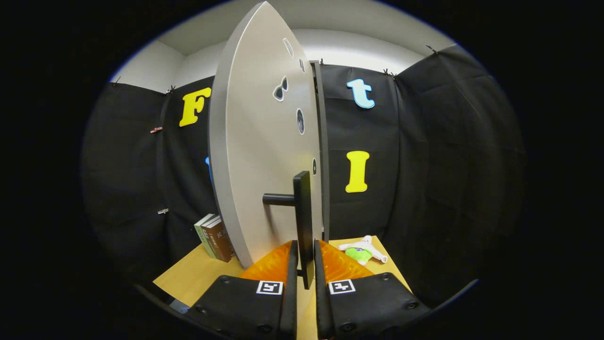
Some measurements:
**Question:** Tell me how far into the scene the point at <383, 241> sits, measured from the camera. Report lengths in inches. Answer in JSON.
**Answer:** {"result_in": 47.8}

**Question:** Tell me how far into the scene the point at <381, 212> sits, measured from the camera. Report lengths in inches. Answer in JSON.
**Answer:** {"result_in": 45.8}

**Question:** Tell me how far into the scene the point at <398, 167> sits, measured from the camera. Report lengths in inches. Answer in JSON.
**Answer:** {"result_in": 42.8}

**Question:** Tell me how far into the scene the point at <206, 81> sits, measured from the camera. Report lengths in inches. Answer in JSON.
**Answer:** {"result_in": 32.4}

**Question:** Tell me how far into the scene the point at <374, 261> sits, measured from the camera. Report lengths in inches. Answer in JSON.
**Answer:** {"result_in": 26.0}

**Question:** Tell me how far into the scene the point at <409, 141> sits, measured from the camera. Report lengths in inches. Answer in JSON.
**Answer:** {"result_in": 38.2}

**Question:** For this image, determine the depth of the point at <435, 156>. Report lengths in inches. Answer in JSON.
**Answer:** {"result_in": 30.1}

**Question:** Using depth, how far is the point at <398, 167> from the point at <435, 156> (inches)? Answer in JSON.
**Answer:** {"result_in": 14.0}

